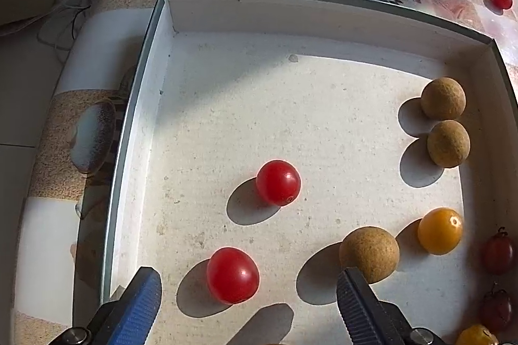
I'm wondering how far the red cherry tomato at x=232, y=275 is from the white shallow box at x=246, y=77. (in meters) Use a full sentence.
The estimated distance from the red cherry tomato at x=232, y=275 to the white shallow box at x=246, y=77 is 0.106 m.
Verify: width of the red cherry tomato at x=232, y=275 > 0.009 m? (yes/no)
Yes
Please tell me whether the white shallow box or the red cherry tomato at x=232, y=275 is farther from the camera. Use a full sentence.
Comparing the white shallow box with the red cherry tomato at x=232, y=275, the object at greater depth is the white shallow box.
